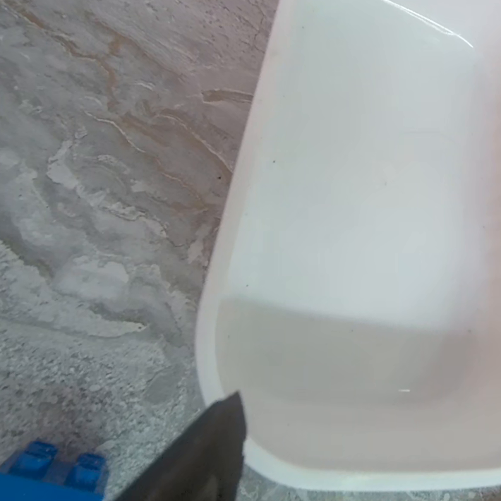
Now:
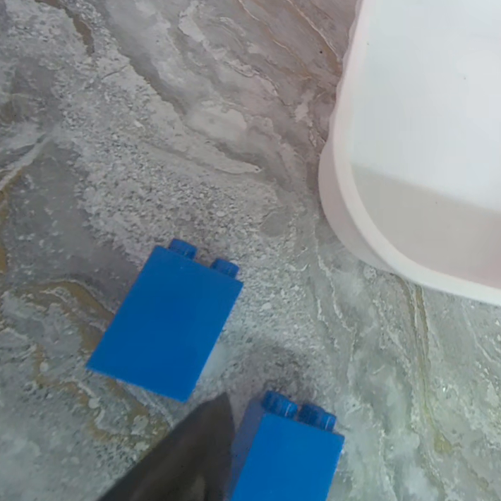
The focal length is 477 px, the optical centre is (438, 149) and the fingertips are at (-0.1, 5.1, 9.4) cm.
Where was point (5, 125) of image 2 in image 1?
out of view
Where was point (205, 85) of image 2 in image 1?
[79, 238]
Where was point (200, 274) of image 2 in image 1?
[48, 494]
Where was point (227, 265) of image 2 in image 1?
[87, 469]
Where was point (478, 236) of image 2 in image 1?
[398, 364]
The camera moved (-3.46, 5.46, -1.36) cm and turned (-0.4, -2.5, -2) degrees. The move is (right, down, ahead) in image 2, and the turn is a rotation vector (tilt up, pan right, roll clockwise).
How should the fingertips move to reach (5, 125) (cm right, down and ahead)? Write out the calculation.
Match in image 1: out of view, so can't triangulate
Depth ≈ 17.5 cm
Right of the camera = (x - centre x) · depth / focal length = (5 - 438) · 17.5 / 477 = -15.9 cm
Down from the camera = (y - centre y) · depth / focal length = (125 - 149) · 17.5 / 477 = -0.9 cm
Offset = (right, down, depth) - fingertips = (-15.9, -0.9, 17.5) - (-0.1, 5.1, 9.4) = (-15.8, -6.0, 8.1) cm
Between the fingers? no
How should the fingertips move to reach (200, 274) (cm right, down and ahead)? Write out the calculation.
Match in image 1: (48, 494)
Lens distortion: small
Without the rotation = (48, 494) rotated by (0.4, 2.5, 2) degrees = (72, 464)
Shift in y = 464 - 274 = 190 px
Pixels from centre = 464 - 149 = 315 px
Depth = (focal length · move down - pixels from centre · move ahead) / shift = (477 · 5.46 - 315 · (-1.36)) / 190 = (2604.42 - (-428.4)) / 190 = 3032.82 / 190 = 16.0 cm
Right of the camera ≈ -8.1 cm
Down from the camera ≈ 3.9 cm
Offset = (right, down, depth) - fingertips = (-8.1, 3.9, 16.0) - (-0.1, 5.1, 9.4) = (-8.0, -1.2, 6.6) cm
Between the fingers? no
